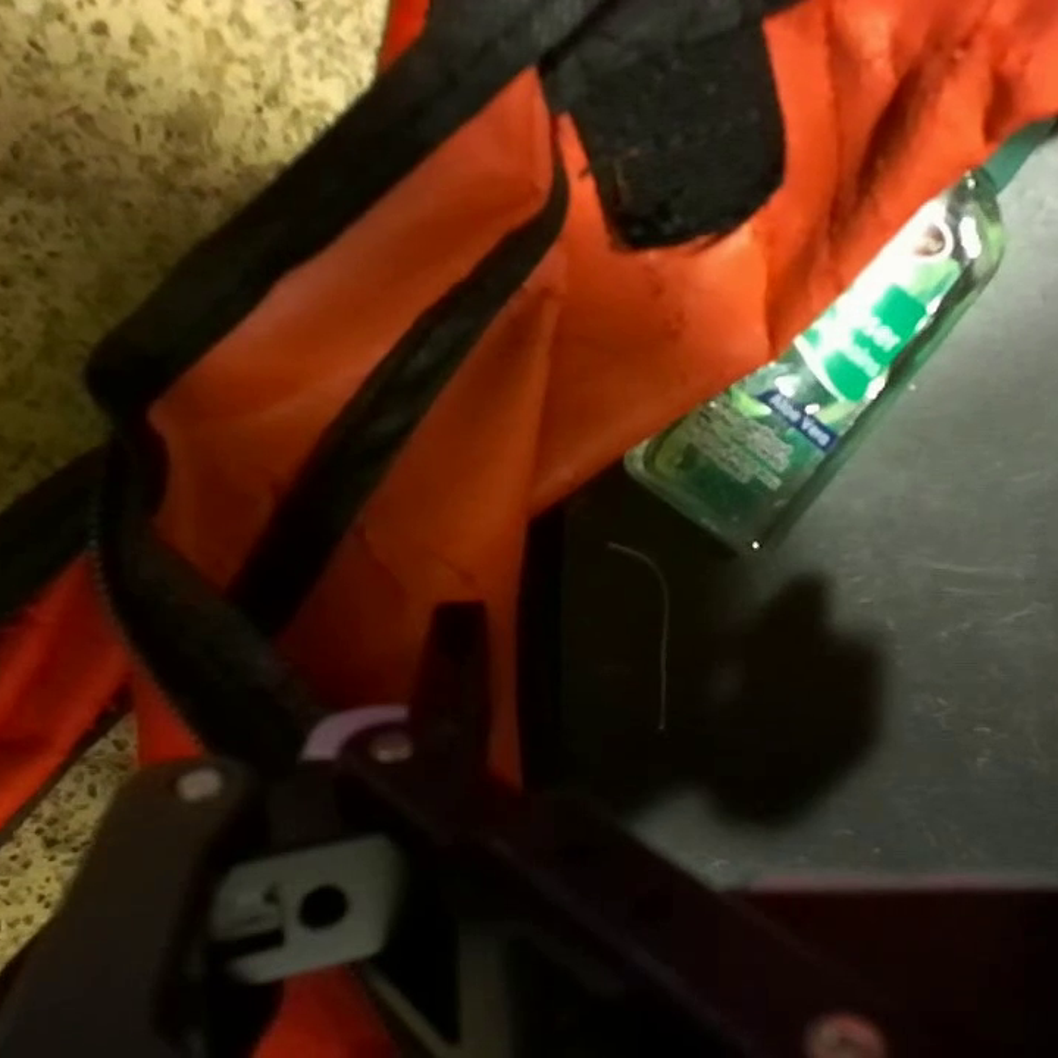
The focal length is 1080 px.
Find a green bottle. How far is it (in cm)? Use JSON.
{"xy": [736, 465], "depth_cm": 21.8}
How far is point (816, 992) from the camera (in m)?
0.07
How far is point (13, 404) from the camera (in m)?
0.23
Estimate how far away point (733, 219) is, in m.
0.19
